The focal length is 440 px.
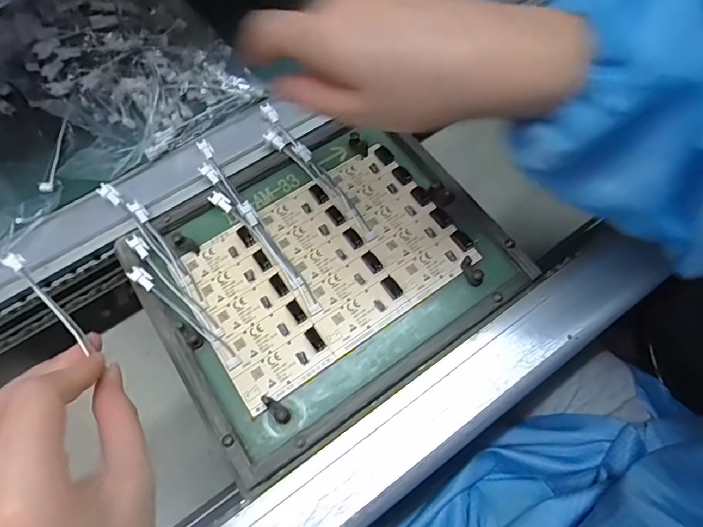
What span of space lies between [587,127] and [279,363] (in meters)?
0.223

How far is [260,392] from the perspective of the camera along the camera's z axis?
28.6cm

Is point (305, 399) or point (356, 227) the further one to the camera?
point (356, 227)

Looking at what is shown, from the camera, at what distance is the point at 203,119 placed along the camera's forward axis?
1.189 ft

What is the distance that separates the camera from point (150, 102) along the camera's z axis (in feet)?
1.177

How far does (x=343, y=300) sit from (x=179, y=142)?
0.634 feet

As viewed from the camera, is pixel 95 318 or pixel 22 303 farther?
pixel 95 318

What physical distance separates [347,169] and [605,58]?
0.674 feet

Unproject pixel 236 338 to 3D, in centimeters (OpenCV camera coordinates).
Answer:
(-7.9, 5.2, 30.0)

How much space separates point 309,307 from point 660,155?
0.714 feet

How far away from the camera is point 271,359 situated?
0.295 metres

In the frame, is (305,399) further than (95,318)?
No

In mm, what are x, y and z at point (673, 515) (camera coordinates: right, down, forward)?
(197, 154, 267)

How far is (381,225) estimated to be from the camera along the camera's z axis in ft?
1.098

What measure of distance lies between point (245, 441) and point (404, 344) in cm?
11.9

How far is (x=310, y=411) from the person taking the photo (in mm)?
280

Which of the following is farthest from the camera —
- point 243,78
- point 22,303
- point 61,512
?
point 243,78

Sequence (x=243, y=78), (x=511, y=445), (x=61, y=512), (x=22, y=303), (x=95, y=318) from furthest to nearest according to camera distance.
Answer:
(x=511, y=445) > (x=95, y=318) > (x=243, y=78) > (x=22, y=303) > (x=61, y=512)

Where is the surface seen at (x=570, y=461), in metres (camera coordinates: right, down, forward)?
(0.220, 0.199, 0.438)

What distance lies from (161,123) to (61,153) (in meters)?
0.084

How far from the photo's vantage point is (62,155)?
0.355 metres

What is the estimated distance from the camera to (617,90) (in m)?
0.173

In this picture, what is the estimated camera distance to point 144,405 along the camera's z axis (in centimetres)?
37.2
